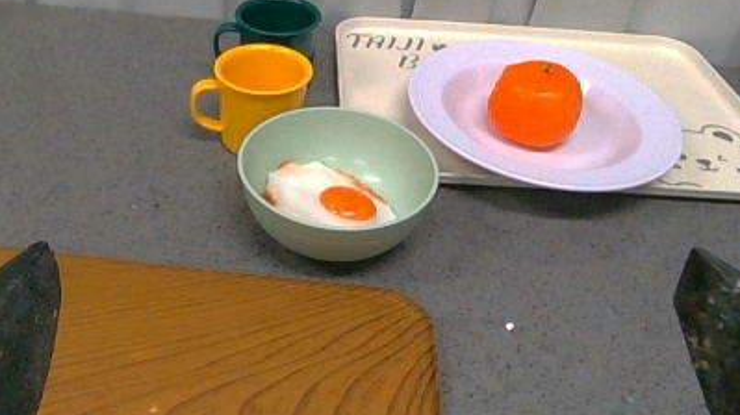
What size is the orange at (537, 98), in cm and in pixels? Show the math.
Real size ≈ 7.1 cm
Edge pixels: (516, 141), (555, 63)
Size in pixels = √((555 - 516)² + (141 - 63)²) = 87 px
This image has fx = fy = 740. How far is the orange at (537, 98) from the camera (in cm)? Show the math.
Distance from the camera = focal length × real size / size in pixels = 740 × 7.1 / 87 = 60.4 cm
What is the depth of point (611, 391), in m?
0.418
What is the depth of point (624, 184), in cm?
54.4
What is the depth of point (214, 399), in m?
0.388
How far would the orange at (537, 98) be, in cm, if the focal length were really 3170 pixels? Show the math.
Distance from the camera = focal length × real size / size in pixels = 3170 × 7.1 / 87 = 258.7 cm
